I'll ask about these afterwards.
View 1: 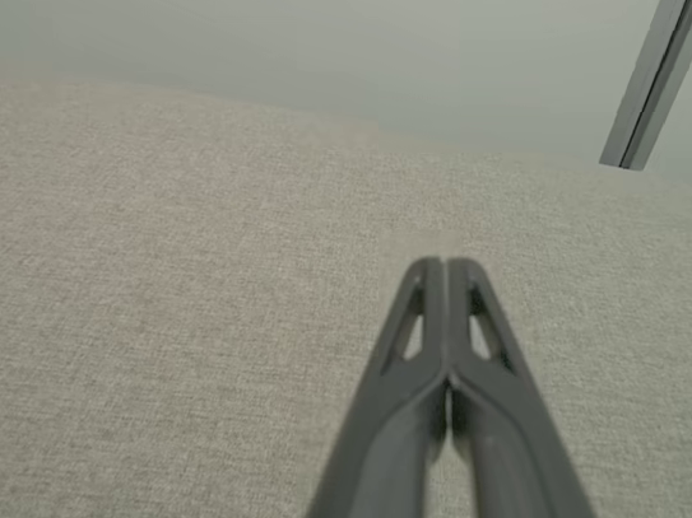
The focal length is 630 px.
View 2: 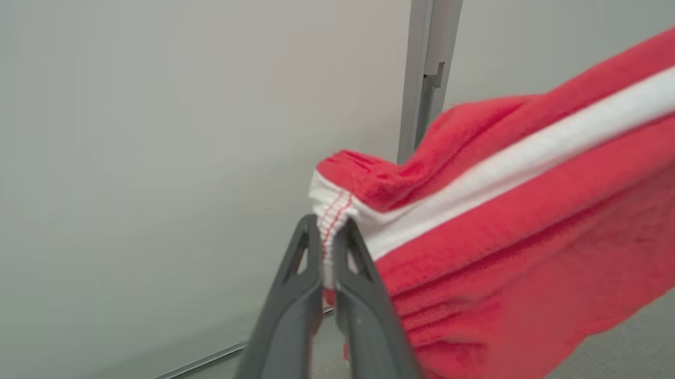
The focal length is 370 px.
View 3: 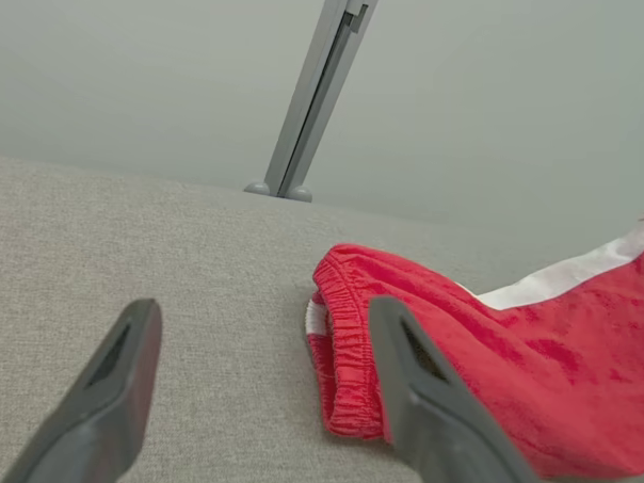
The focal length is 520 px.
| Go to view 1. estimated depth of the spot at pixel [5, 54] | 74.6 cm. |
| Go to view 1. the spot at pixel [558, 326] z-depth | 28.2 cm. |
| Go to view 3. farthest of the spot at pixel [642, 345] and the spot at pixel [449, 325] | The spot at pixel [642, 345]. |
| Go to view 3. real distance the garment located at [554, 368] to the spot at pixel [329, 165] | 54.0 cm. |
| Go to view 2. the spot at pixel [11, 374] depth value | 45.9 cm. |
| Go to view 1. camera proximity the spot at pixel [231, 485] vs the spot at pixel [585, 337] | The spot at pixel [231, 485]. |
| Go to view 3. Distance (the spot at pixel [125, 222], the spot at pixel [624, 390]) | 32.2 cm. |
